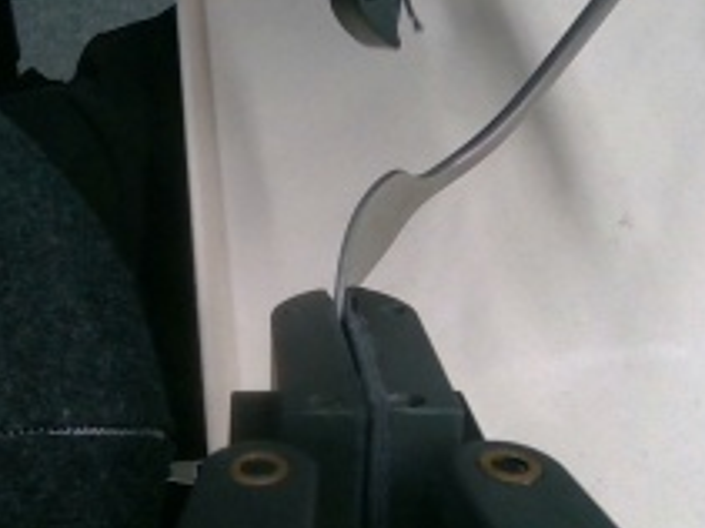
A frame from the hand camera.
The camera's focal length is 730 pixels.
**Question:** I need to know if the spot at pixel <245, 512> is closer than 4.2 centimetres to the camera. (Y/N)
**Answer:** N.

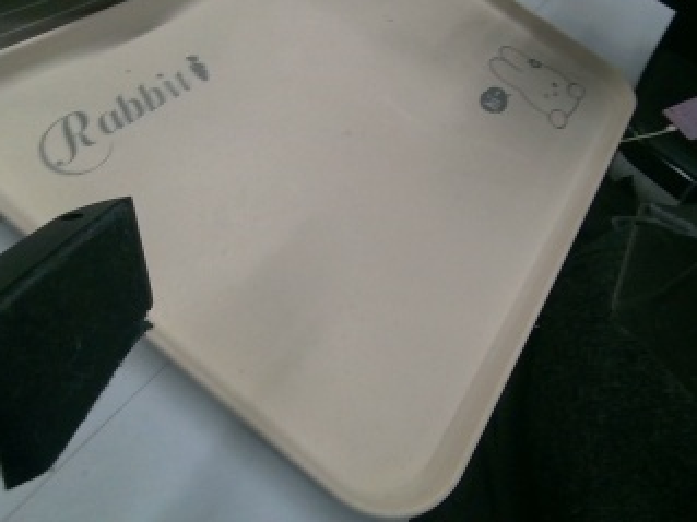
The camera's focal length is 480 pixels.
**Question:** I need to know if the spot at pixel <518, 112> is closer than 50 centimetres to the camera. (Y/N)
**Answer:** Y.

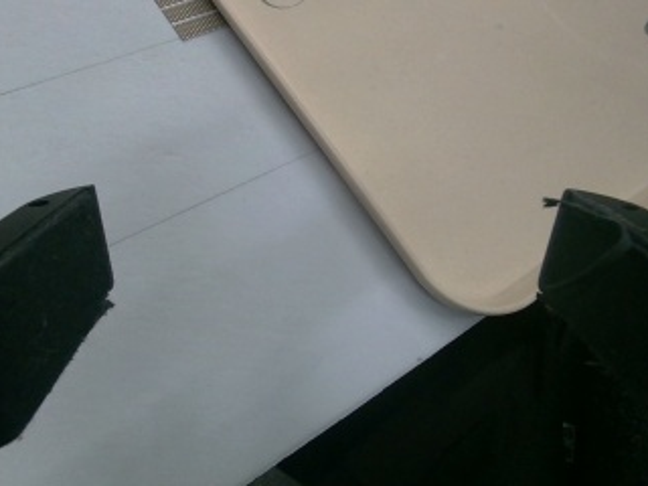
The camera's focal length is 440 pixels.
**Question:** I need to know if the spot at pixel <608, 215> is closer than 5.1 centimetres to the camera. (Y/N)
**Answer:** N.

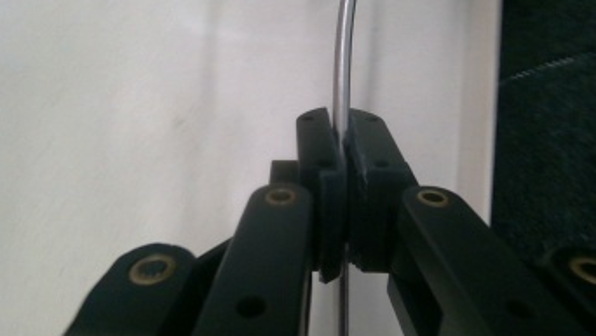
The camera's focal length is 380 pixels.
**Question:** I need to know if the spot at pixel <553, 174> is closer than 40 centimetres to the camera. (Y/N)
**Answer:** Y.

